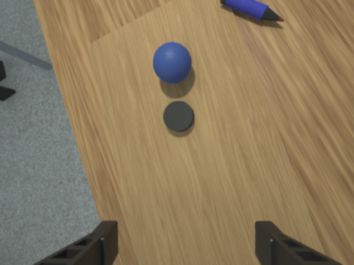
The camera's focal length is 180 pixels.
(1) Taking depth into account, what's the distance between the cap seen at (178, 116) and the marker seen at (253, 9) in millimetres? Format: JSON
Solution: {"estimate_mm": 180}
(2) For the log: distance between point (42, 71) and the ball seen at (172, 62) in millimetres? Format: JSON
Solution: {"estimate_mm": 1865}
(3) Camera-to-ball seen at (172, 62) range in millimetres? Format: JSON
Solution: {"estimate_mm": 234}
(4) closest to cam between point (76, 100) and the cap seen at (178, 116)? Format: JSON
Solution: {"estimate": "cap seen at (178, 116)"}
(5) Determine whether the marker seen at (253, 9) is positioned at a distance of less than 160 mm from the camera. Format: JSON
Solution: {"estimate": false}
(6) Now find how far point (273, 44) is from point (32, 98). (in millimetres) Format: JSON
Solution: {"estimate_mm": 1974}
(7) Could you estimate how far point (273, 44) is from the camera in millimetres? Format: JSON
Solution: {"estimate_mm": 253}
(8) What depth would a depth sensor at the camera report for point (352, 141) in millimetres? Format: JSON
Solution: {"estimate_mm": 219}
